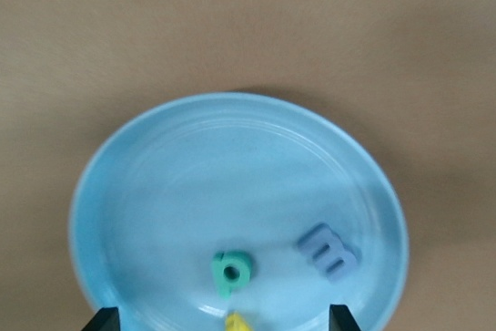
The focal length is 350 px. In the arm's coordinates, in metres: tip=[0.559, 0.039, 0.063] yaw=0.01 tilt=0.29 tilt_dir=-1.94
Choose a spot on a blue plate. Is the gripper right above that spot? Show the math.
Blue plate: pixel (165, 166)
Spot straight below the gripper: (243, 240)
Offset right in the picture ≈ -0.044 m
Offset up in the picture ≈ 0.050 m
Picture right, in the arm's axes = (cos(yaw), sin(yaw)) = (cos(0.01), sin(0.01)) = (1.000, 0.010)
Picture up, in the arm's axes = (-sin(yaw), cos(yaw)) = (-0.010, 1.000)
Move = offset right · picture right + offset up · picture up = -0.044 · (1.000, 0.010) + 0.050 · (-0.010, 1.000) = (-0.044, 0.050) m
Target = tip + move = (0.559, 0.039) + (-0.044, 0.050) = (0.515, 0.089) m
Length of the move = √((-0.044)² + 0.050²) = 0.067 m
Lined up (within 0.02 m)? 0.067 ≥ 0.02, so no
